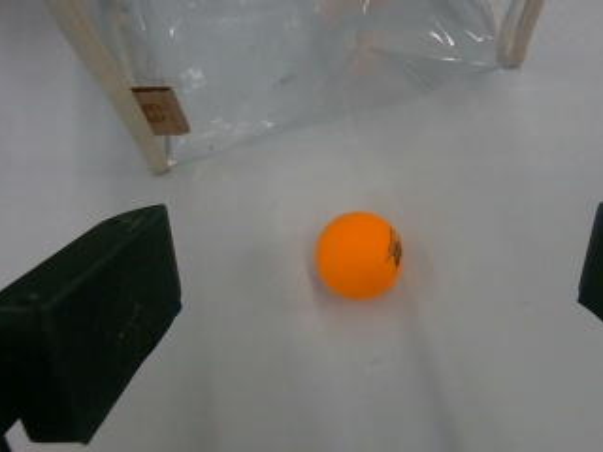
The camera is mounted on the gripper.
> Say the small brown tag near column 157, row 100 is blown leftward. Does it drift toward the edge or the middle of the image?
the edge
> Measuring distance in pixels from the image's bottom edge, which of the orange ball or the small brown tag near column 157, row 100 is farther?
the small brown tag
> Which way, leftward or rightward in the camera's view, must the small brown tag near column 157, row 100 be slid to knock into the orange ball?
rightward
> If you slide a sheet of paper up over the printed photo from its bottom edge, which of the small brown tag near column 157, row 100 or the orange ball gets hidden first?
the orange ball
